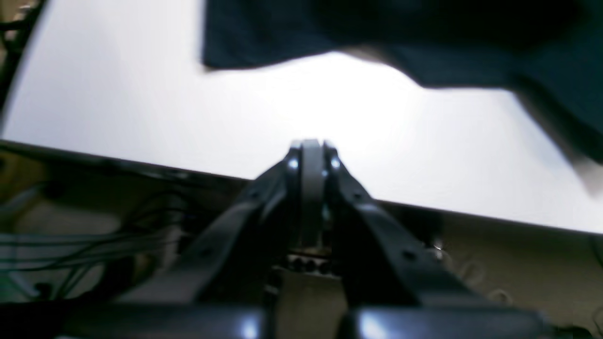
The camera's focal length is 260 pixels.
Which one's further back, the table at x=141, y=94 or the spot at pixel x=509, y=136? -> table at x=141, y=94
Compute the depth of the t-shirt at x=423, y=38 in camera coordinates. (Unit: cm) Digits only. -> 19.5
Camera distance of the spot at pixel x=523, y=204 in cm? Digits only. -> 16.6
Of the spot at pixel x=76, y=226 and the spot at pixel x=212, y=173, which sits deeper in the scene? -> spot at pixel x=76, y=226
How far does the spot at pixel x=167, y=100 sit from the t-shirt at x=423, y=38 in cm? Digits only. -> 21.2
I need the actual distance from the spot at pixel x=384, y=42 to the table at x=141, y=94, not the on-screen one. (Unit: cm) Digits only. -> 20.8
Determine whether the spot at pixel x=384, y=42 is positioned at a distance of less than 35 cm from the camera. -> Yes
